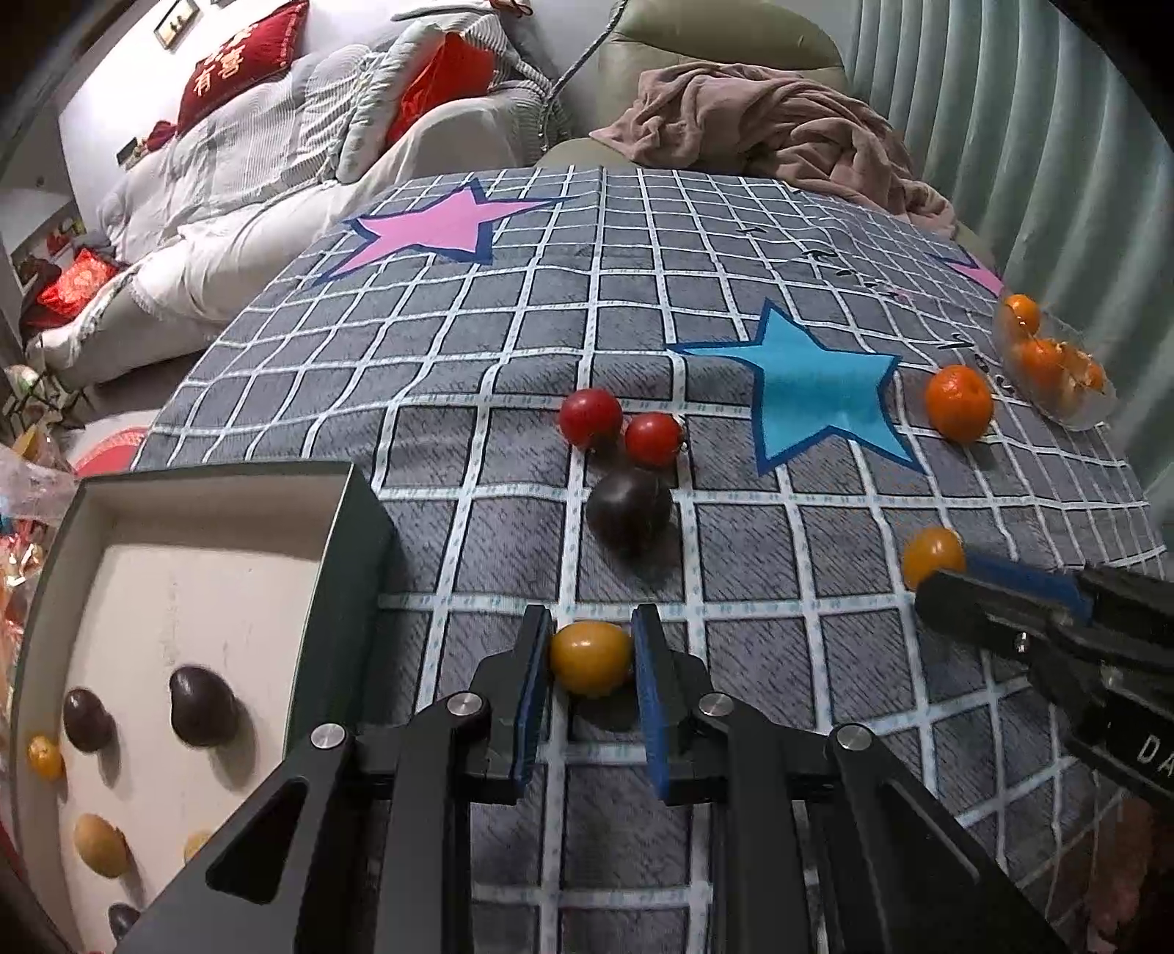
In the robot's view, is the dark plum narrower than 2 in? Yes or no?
Yes.
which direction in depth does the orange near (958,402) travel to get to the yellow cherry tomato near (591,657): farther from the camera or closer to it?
Closer.
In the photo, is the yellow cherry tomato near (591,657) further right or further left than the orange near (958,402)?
Left.
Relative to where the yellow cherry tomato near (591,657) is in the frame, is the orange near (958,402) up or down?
Up.
